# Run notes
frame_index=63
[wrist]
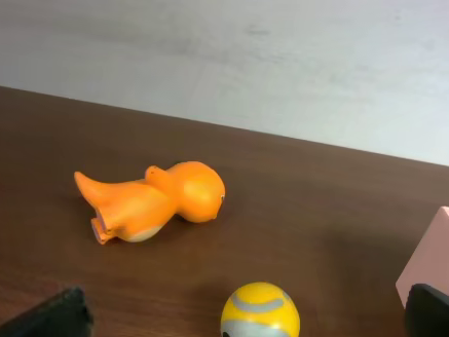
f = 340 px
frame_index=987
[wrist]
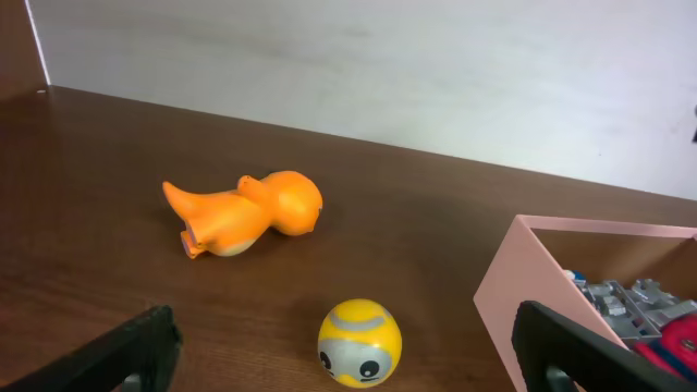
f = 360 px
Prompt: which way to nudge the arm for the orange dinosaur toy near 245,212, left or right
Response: Pretty sure it's left.

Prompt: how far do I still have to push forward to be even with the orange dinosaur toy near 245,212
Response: Close to 20.8 centimeters.

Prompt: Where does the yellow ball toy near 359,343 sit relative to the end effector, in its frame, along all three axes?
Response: You'd move 0.7 centimeters right, 11.1 centimeters down and 9.0 centimeters forward.

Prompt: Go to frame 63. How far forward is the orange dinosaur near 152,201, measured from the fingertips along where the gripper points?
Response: 20.7 centimeters from the fingertips.

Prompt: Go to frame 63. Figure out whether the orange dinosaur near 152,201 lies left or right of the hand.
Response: Left, judging by the image.

